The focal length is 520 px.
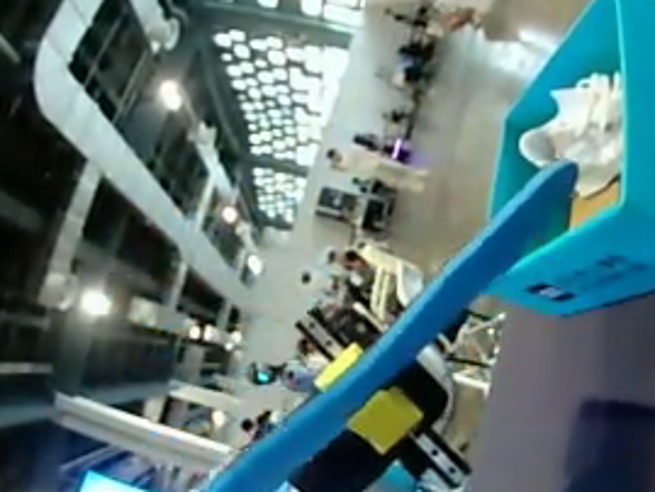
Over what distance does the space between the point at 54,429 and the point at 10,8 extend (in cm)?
544.0

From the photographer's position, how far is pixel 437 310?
184 millimetres

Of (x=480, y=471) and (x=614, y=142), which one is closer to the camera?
(x=614, y=142)

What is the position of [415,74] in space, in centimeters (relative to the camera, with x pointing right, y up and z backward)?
(122.9, 247.2, -696.8)

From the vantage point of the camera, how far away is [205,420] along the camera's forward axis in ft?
23.424

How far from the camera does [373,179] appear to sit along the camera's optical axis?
7.273 meters

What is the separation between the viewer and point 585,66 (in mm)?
580

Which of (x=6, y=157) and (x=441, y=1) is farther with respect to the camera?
(x=441, y=1)

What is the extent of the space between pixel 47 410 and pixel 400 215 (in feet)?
18.766

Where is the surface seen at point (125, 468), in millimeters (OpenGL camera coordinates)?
(-2992, -3179, -6582)

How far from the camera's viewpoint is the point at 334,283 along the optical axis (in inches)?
276.50

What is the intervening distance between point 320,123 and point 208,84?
1.939 meters

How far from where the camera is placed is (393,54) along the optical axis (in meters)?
7.006

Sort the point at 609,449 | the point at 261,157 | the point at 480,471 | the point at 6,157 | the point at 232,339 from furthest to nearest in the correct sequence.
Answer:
1. the point at 261,157
2. the point at 232,339
3. the point at 6,157
4. the point at 480,471
5. the point at 609,449

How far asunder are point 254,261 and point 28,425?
408.3 cm

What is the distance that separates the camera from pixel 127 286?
7471 millimetres

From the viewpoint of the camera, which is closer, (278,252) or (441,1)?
(441,1)

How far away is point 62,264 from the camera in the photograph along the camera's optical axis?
20.265ft

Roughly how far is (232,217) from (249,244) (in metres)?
0.494

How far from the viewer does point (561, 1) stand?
10.510ft

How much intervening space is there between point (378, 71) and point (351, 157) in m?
1.313

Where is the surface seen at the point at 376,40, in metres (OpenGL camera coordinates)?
(0.693, 2.994, -6.984)

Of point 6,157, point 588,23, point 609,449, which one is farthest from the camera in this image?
point 6,157
